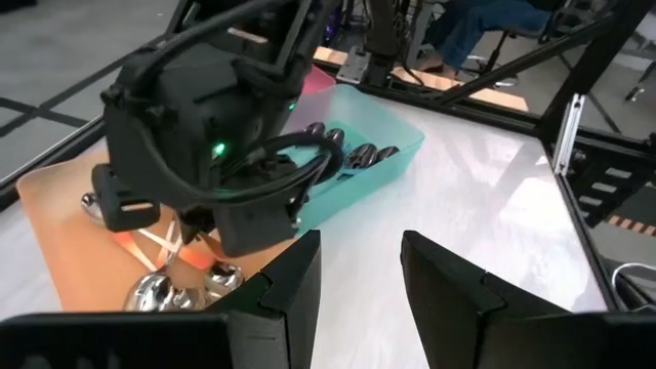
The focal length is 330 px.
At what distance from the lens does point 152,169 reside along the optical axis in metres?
0.17

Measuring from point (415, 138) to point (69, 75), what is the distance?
234.9 centimetres

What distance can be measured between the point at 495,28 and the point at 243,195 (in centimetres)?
237.8

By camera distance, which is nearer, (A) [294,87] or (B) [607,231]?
(A) [294,87]

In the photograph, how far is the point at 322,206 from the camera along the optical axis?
0.40 metres

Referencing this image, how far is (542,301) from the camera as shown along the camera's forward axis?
0.06 meters

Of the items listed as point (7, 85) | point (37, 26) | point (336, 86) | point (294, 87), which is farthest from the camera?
point (37, 26)

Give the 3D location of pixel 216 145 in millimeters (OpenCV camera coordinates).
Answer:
(-55, -21, 160)

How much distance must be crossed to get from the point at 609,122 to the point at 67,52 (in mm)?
4028

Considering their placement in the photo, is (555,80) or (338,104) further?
(555,80)

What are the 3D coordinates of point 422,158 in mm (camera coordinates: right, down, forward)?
(156, -50, 566)

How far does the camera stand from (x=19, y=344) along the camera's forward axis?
3.6 cm

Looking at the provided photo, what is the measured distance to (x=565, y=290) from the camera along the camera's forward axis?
41.3 cm

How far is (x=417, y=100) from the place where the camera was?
686 mm

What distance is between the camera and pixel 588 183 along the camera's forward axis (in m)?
0.71

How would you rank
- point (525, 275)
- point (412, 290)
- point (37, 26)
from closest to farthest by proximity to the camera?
point (412, 290), point (525, 275), point (37, 26)

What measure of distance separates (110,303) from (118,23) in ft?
9.95

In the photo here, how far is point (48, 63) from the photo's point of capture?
80.46 inches

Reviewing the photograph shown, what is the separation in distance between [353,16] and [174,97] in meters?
3.00

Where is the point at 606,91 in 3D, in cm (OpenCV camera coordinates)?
(256.7, -89.6, 306.6)

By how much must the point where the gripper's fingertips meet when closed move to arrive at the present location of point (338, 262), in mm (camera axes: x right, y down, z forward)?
(-1, 70, 282)

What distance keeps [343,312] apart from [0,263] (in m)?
0.35

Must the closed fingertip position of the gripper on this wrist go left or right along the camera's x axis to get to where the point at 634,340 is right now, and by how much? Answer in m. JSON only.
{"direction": "right", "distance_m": 0.023}

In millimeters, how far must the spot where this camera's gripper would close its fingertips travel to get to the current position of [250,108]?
101

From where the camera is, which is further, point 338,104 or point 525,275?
point 338,104

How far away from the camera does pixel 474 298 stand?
0.06 meters

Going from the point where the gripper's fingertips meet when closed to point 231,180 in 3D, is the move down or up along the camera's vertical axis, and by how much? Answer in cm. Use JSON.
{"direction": "up", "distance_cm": 2.3}
